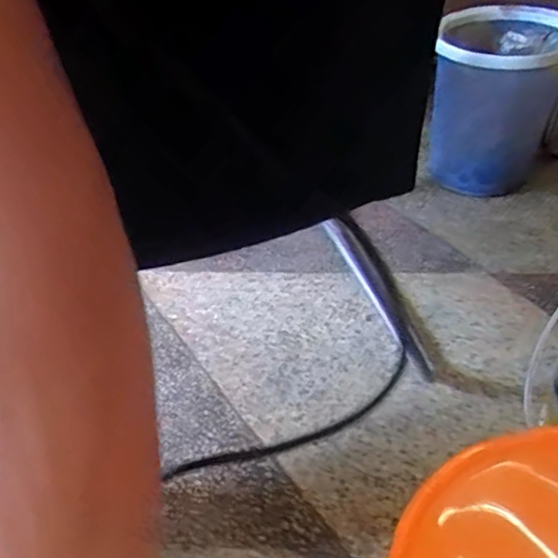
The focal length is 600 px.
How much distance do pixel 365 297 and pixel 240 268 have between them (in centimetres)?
23.6

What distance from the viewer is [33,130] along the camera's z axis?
0.536 ft

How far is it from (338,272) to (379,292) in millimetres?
79

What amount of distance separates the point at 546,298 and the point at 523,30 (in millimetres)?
525

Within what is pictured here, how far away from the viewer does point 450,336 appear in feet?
3.134

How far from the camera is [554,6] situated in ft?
3.831

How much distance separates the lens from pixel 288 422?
0.835 m

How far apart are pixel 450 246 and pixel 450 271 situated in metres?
0.063

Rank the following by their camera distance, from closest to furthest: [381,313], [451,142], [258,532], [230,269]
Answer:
1. [258,532]
2. [381,313]
3. [230,269]
4. [451,142]

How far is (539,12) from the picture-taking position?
1.179 m

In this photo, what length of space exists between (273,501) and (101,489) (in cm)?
64.1

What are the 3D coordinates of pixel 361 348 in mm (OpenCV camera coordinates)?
(129, 110, 940)

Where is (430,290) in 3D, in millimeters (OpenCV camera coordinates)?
(255, 22, 1030)

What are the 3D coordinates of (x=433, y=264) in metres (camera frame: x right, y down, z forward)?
(0.268, -0.024, 1.071)

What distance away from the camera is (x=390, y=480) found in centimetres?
77.5

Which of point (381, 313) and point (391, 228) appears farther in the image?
point (391, 228)

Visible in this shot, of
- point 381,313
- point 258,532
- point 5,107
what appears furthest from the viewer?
point 381,313

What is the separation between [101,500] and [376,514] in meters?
0.647

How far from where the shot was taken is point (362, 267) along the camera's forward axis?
1.084 meters

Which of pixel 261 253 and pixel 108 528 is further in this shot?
pixel 261 253

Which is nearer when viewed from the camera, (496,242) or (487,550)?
(487,550)

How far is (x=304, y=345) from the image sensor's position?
0.946 m

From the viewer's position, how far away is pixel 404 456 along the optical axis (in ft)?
2.616
